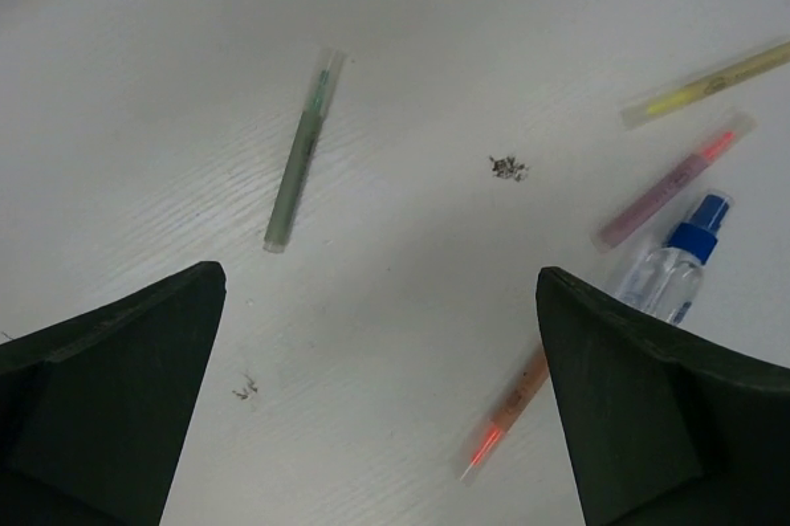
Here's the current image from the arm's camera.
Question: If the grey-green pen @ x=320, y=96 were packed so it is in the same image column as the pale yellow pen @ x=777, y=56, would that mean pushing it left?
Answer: no

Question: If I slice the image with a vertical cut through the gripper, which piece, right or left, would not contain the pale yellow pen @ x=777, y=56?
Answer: left

